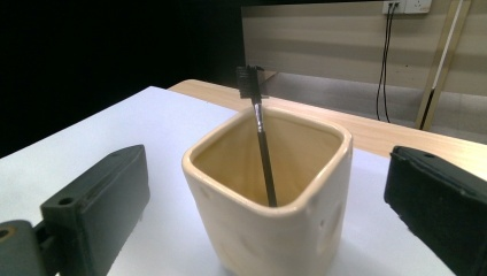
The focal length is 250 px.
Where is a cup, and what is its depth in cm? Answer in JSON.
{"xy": [276, 229], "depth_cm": 11.2}
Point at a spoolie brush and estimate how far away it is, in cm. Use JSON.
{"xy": [261, 132], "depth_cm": 17.9}
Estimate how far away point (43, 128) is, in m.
0.699
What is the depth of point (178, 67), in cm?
103.8
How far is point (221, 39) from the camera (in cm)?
117.0
